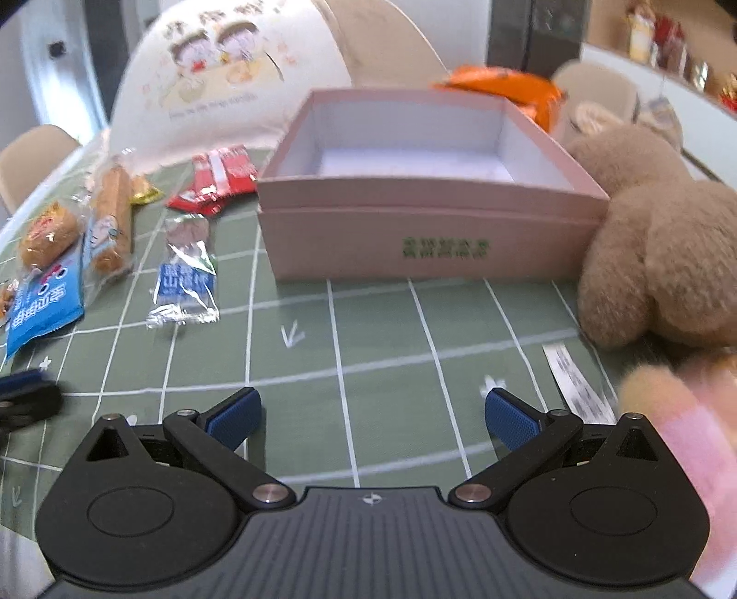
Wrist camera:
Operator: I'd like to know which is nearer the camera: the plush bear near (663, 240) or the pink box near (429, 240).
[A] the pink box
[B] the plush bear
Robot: [B] the plush bear
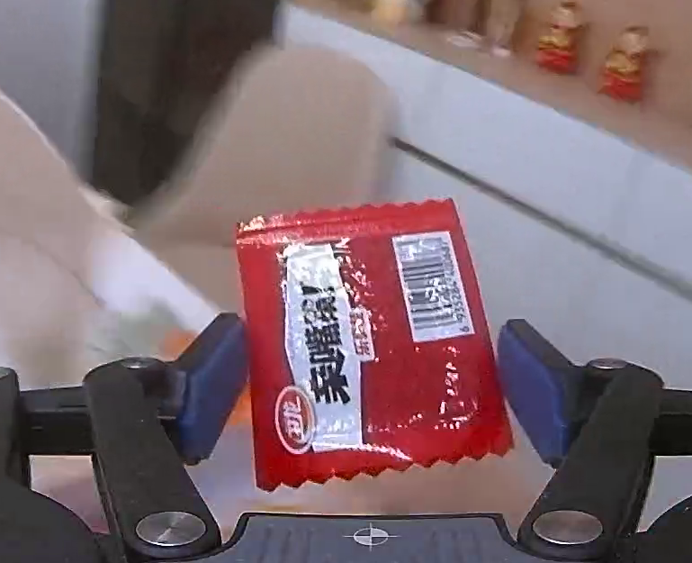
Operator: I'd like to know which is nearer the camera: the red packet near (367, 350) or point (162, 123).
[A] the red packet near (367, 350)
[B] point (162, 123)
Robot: [A] the red packet near (367, 350)
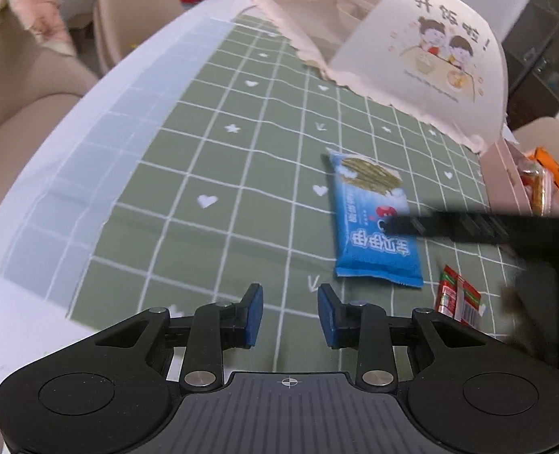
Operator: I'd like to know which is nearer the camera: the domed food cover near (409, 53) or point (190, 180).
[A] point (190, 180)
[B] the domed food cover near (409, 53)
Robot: [A] point (190, 180)
